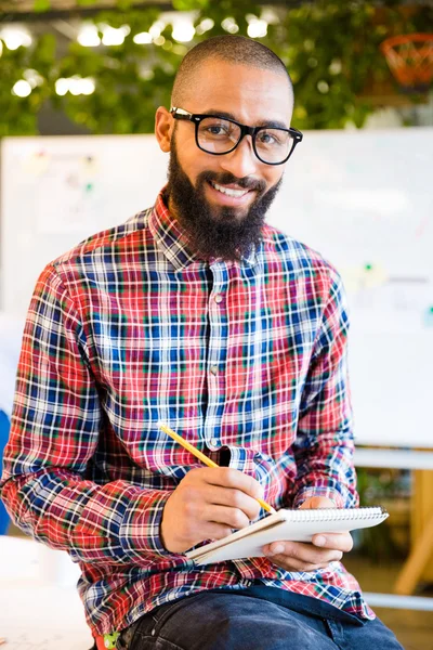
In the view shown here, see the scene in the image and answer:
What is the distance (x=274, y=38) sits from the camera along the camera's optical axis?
3.82 metres

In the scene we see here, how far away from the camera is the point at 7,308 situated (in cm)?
341

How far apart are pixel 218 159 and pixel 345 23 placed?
2705mm

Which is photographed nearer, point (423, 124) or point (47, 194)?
point (47, 194)

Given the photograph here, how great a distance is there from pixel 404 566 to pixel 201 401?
10.1 ft

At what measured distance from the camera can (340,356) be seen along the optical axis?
1.46m

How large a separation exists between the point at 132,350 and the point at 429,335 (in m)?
1.94

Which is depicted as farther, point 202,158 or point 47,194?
point 47,194

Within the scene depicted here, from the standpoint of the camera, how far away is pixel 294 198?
318 centimetres

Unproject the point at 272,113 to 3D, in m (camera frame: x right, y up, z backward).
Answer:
(0.09, 0.32, -1.31)

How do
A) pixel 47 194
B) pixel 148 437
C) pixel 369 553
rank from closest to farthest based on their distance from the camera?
pixel 148 437 < pixel 47 194 < pixel 369 553

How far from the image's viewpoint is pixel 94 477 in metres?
1.35

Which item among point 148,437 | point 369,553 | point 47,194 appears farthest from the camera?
point 369,553

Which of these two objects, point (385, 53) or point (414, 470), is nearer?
point (385, 53)

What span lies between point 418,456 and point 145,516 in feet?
6.67

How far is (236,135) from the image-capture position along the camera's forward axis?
51.3 inches

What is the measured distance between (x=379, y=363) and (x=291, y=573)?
74.2 inches

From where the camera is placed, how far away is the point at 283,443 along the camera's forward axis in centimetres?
137

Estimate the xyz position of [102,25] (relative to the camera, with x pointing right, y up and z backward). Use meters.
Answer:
(-0.53, 1.39, -4.00)

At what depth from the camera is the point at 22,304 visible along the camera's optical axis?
340cm

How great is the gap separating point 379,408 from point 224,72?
1973mm

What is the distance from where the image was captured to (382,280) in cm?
309

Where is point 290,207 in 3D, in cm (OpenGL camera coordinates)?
(27, 43, -318)
